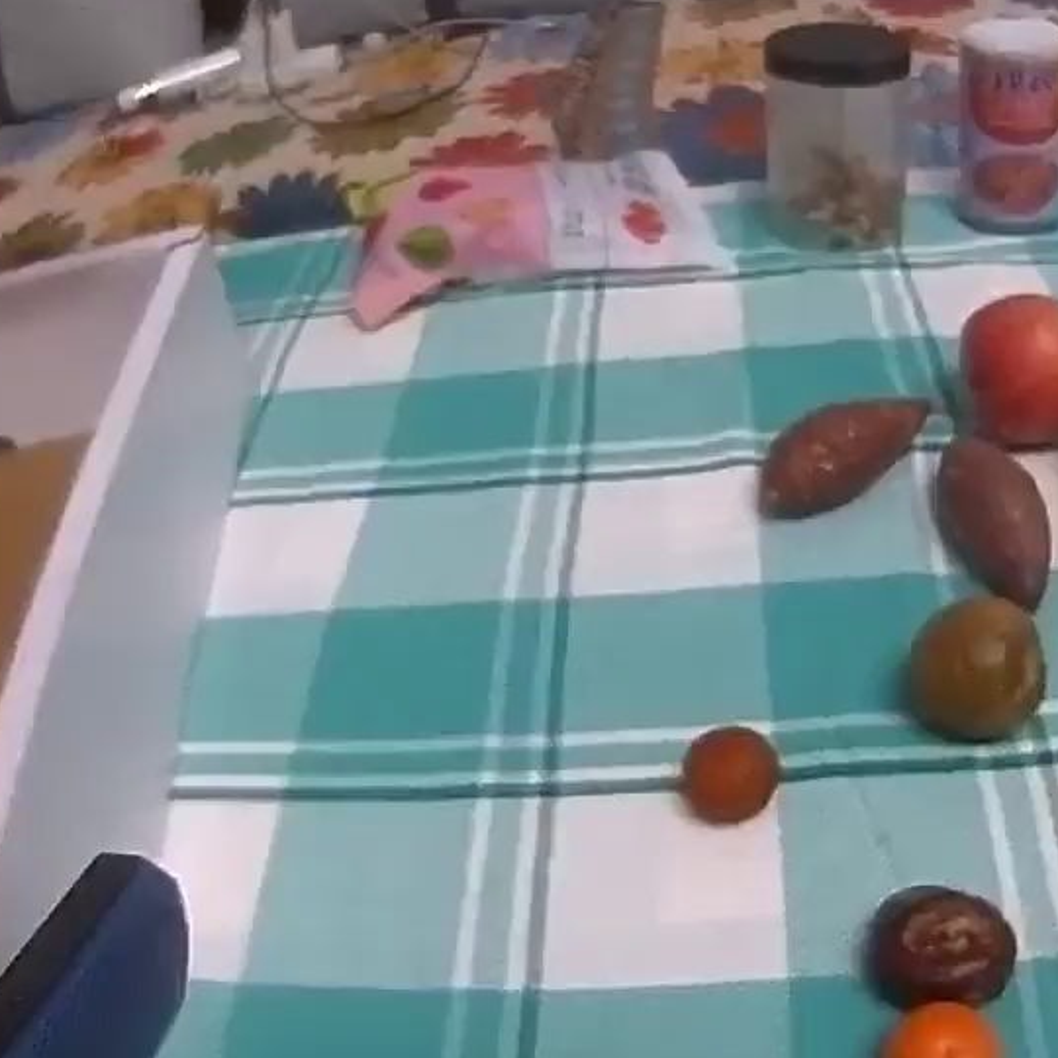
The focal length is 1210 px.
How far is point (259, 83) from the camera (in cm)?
128.4
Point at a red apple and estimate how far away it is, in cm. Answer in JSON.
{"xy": [1023, 345], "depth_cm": 50.5}
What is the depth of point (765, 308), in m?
0.652
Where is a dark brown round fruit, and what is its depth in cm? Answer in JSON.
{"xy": [937, 945], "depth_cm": 33.3}
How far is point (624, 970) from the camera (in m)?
0.360
